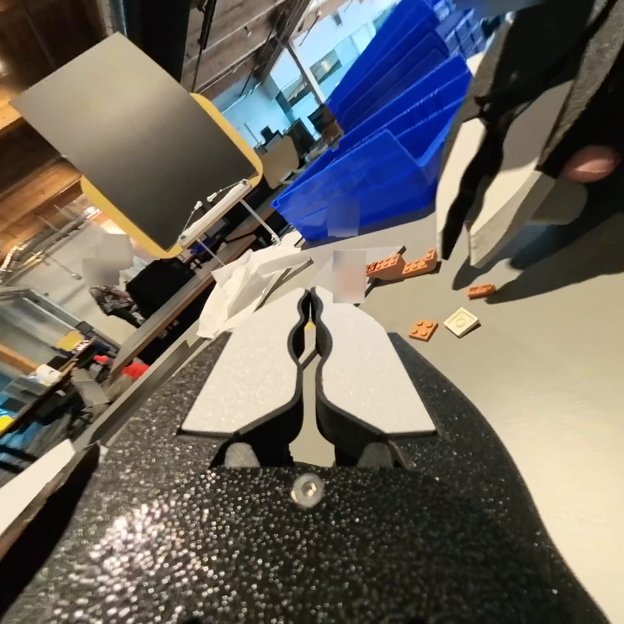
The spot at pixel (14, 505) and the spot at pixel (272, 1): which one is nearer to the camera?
Pretty sure it's the spot at pixel (14, 505).
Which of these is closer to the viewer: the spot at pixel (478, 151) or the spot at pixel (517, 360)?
Pretty sure it's the spot at pixel (517, 360).
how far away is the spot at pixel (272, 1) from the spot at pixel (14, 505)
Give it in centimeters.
It's about 768.1 centimetres.
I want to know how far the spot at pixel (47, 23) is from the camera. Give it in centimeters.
The depth is 270.7 centimetres.
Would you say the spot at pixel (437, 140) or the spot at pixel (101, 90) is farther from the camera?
The spot at pixel (101, 90) is the more distant one.
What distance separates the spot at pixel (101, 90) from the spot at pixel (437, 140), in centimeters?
Close to 71.3 centimetres.
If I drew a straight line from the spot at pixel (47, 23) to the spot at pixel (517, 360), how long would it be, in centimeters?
Somewhere around 487.5 centimetres.
